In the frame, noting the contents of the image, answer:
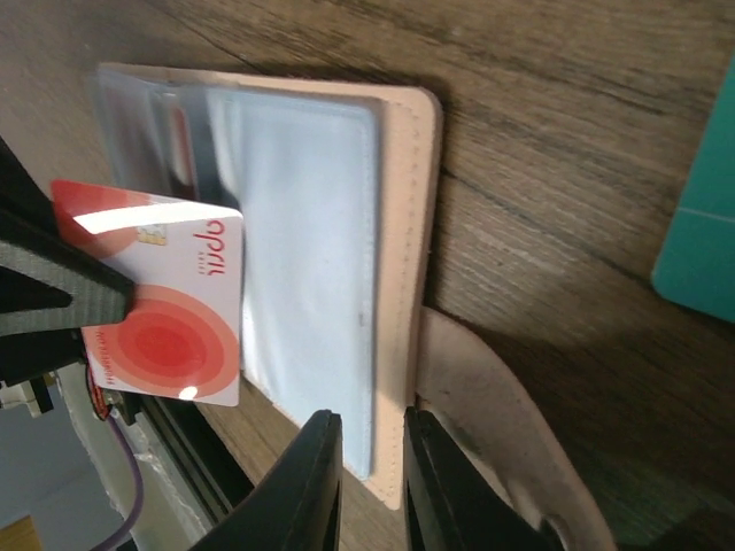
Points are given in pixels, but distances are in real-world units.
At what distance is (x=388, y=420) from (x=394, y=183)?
0.057 metres

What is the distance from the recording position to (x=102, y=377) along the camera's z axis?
16.3cm

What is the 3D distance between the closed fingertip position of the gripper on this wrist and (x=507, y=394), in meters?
0.031

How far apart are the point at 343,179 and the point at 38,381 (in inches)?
57.56

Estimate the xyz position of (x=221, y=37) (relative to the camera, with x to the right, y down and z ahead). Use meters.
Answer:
(-0.038, -0.063, 0.117)

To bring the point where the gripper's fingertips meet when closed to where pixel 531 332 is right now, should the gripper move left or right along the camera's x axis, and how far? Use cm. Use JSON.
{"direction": "right", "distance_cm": 2.7}

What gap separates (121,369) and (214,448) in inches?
4.16

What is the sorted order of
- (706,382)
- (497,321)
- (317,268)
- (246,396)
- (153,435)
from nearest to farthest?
(706,382) → (497,321) → (317,268) → (246,396) → (153,435)

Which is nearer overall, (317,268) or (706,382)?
(706,382)

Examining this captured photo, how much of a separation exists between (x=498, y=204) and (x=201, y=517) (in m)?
0.303

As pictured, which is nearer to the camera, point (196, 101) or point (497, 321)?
point (497, 321)

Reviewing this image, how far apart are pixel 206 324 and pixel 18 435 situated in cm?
422.9

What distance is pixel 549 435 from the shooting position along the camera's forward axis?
7.8 centimetres

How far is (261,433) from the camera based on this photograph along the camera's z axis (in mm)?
181

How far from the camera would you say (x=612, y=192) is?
6.1 cm

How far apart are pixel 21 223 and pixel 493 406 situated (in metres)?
0.135

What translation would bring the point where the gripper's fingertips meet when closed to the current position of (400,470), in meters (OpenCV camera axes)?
(0.007, 0.014, 0.016)

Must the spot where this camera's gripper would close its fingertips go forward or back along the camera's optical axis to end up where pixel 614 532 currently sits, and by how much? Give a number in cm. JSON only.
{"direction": "back", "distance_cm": 1.9}

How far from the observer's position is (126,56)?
16.4cm

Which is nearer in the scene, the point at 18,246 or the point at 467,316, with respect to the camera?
the point at 467,316

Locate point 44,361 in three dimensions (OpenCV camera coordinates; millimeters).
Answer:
(-247, 66, 340)

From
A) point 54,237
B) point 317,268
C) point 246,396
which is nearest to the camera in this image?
point 317,268

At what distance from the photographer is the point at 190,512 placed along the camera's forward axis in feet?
0.989

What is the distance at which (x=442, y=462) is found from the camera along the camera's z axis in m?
0.070

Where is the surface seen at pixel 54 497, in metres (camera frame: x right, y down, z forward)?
(-2.178, 1.558, 3.108)

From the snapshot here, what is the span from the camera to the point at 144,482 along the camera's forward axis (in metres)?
0.395

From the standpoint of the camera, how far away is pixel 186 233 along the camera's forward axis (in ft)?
0.432
